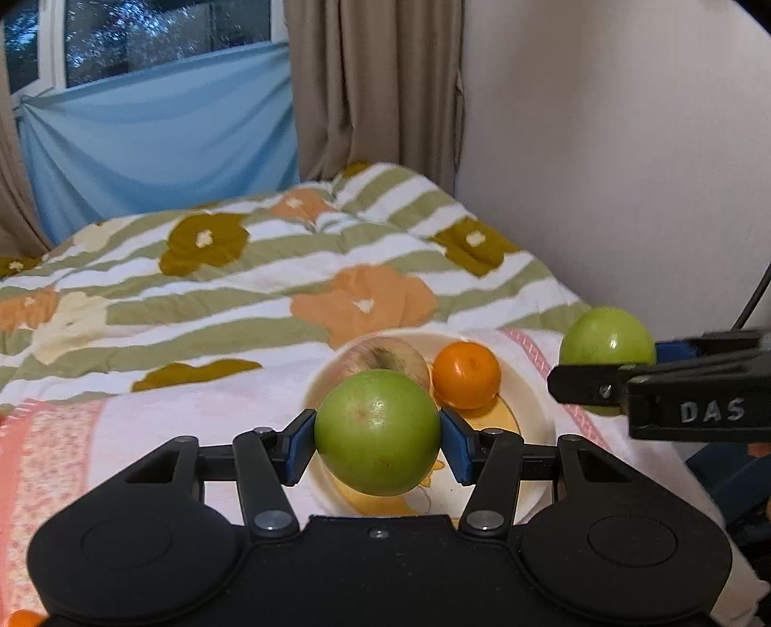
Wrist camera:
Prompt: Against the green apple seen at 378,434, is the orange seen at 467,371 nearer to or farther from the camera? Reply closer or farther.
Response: farther

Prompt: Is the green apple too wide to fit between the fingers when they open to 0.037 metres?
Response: yes

